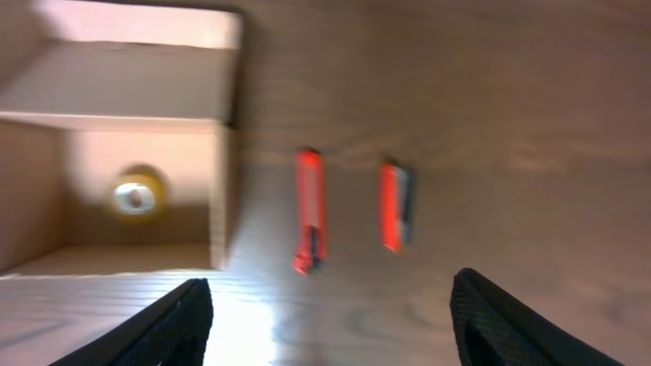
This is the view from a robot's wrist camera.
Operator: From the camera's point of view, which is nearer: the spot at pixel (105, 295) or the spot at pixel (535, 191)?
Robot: The spot at pixel (105, 295)
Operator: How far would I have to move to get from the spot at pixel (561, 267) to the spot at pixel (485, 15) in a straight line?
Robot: 36.3 cm
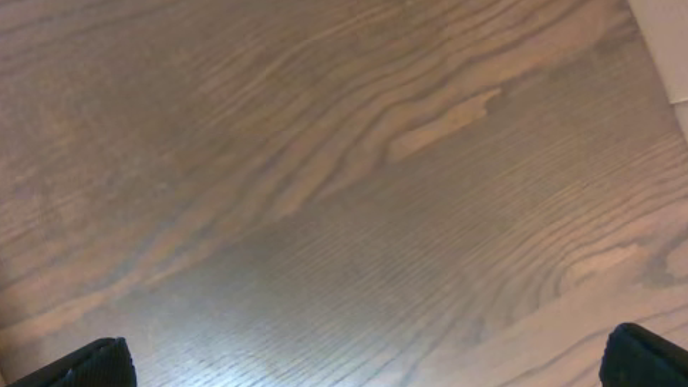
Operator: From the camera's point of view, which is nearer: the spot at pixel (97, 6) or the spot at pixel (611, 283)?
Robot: The spot at pixel (97, 6)
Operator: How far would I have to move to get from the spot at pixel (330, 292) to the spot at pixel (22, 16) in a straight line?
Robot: 31.9 cm
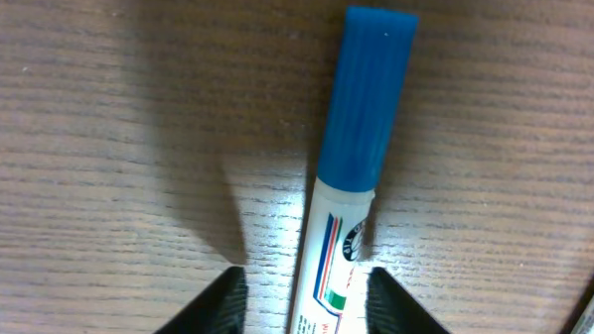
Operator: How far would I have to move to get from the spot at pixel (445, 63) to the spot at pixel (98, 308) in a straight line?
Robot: 13.2 cm
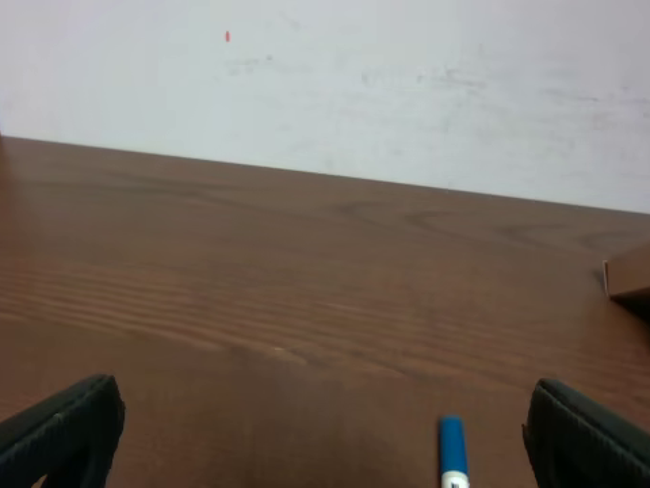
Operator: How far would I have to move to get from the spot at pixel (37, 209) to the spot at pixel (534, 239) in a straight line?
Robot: 57.1 cm
